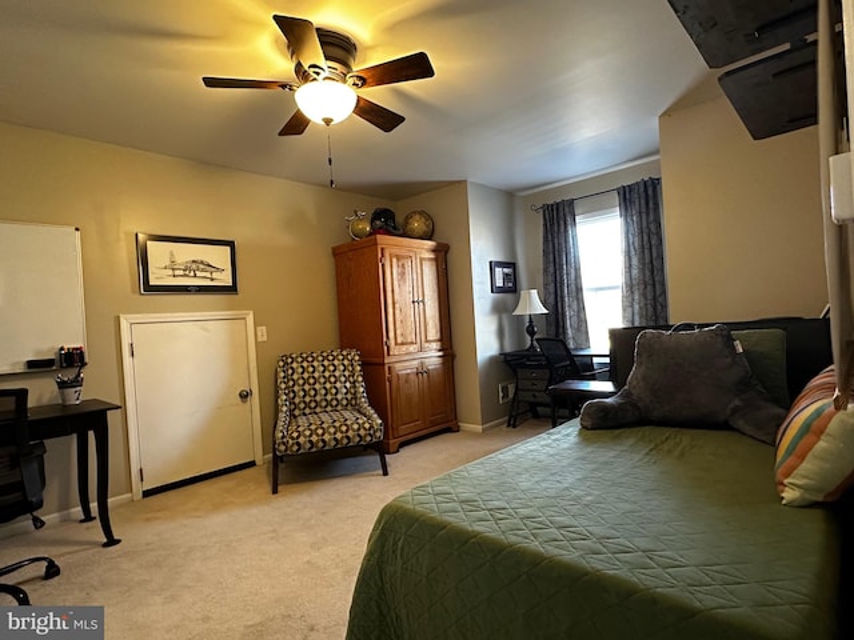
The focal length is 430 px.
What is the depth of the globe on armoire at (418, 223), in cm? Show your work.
Edges: (401, 225), (434, 225)
Physical size ≈ 34.1 cm
Apparent size = 434 - 401 = 33 px
Distance = focal length × physical size / apparent size = 430 × 34.1 / 33 = 444.3 cm
